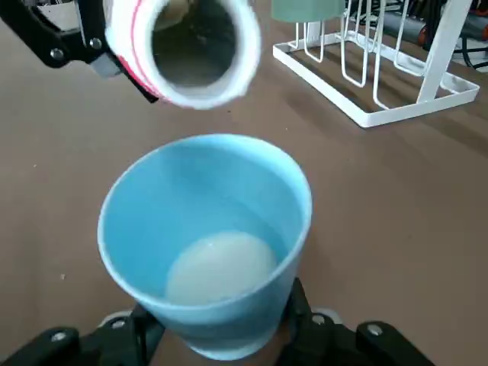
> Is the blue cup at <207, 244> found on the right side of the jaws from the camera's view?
No.
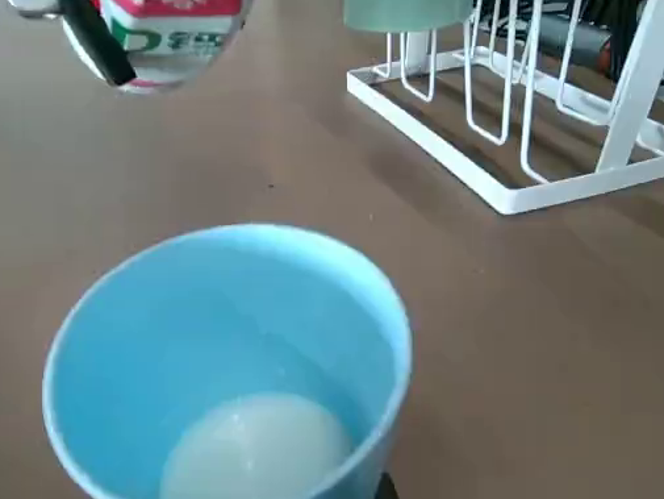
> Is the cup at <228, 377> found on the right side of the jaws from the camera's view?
No.
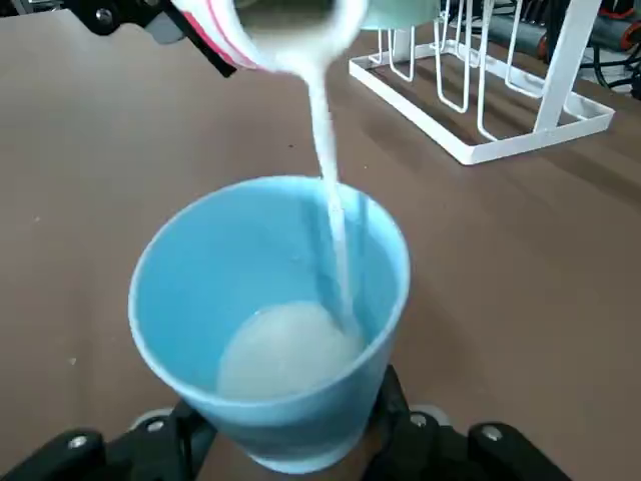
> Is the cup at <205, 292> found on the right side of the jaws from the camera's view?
No.
